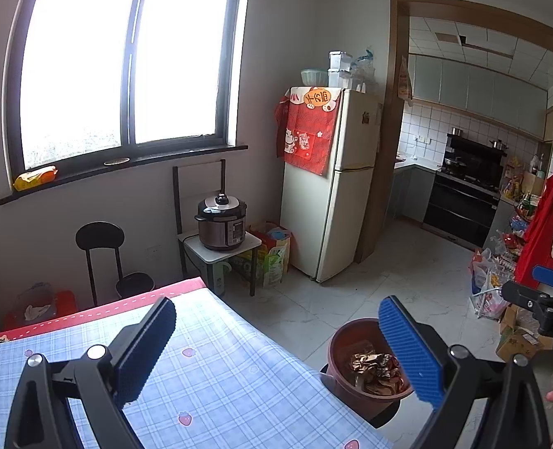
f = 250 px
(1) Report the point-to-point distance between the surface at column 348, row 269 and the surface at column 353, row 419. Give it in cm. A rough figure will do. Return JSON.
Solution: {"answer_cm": 181}
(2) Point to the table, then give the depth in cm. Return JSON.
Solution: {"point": [237, 402], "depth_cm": 38}
